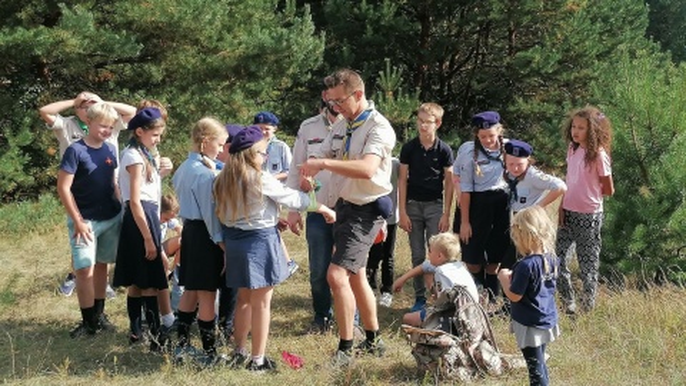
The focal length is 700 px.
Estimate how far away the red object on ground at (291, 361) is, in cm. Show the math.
Opposite edges: (281, 355), (303, 363)
Real size ≈ 14.6 cm
Size in the image = sqrt((303 - 281)^2 + (363 - 355)^2) = 23 px
Depth = focal length * real size / size in the image = 700 * 14.6 / 23 = 444.3 cm
